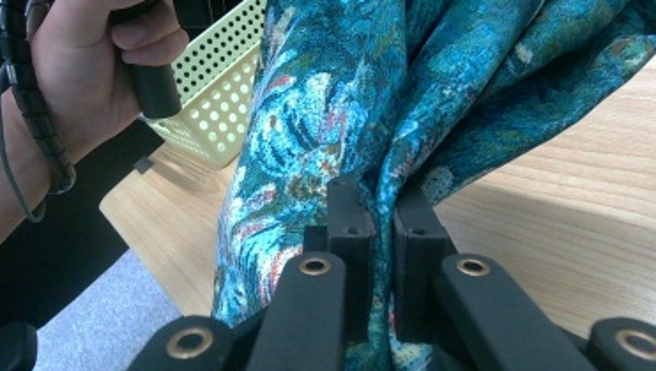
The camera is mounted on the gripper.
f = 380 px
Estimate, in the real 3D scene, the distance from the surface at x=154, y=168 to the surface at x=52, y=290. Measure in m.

~0.897 m

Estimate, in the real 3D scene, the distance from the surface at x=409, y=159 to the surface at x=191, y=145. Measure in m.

~0.385 m

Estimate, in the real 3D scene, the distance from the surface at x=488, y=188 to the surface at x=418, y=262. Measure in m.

~0.184 m

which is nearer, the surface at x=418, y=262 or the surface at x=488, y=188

the surface at x=418, y=262

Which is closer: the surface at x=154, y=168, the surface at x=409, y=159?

the surface at x=409, y=159

